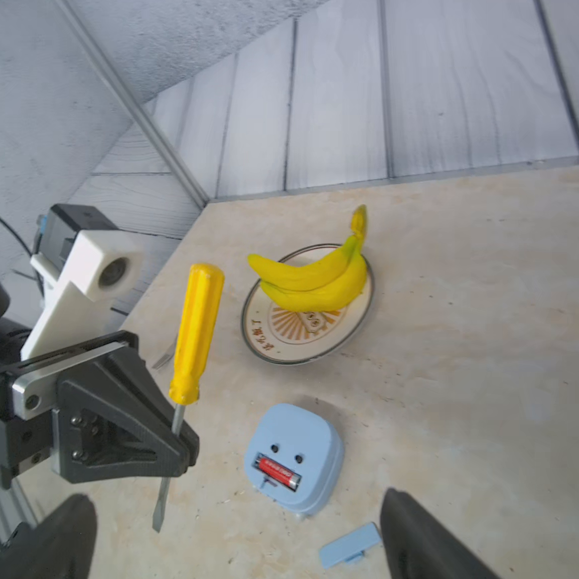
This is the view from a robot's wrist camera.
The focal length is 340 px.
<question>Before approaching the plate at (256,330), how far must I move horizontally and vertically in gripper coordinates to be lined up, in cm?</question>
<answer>2.1 centimeters to the right; 16.2 centimeters down</answer>
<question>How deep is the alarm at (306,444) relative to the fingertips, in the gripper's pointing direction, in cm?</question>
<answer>18.1 centimeters</answer>
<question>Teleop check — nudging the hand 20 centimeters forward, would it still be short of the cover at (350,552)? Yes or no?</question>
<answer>no</answer>
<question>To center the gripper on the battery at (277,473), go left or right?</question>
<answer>right</answer>
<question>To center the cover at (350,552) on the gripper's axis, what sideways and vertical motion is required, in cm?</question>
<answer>9.7 centimeters to the right; 22.9 centimeters down</answer>
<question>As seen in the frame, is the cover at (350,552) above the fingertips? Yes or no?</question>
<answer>no</answer>
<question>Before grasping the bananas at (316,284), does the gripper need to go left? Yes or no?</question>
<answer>no</answer>
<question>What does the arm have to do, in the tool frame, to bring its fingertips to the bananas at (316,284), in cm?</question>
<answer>9.5 centimeters to the right; 8.2 centimeters down; 33.5 centimeters forward</answer>
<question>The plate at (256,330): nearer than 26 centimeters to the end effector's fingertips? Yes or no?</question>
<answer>no</answer>
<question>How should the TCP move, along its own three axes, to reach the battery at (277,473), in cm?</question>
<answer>3.6 centimeters to the right; 20.1 centimeters down; 16.9 centimeters forward</answer>
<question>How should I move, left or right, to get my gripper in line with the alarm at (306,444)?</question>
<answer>right</answer>
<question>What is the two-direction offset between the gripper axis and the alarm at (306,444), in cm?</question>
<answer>6.5 centimeters to the right; 17.8 centimeters down</answer>
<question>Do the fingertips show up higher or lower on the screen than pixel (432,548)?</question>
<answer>higher</answer>
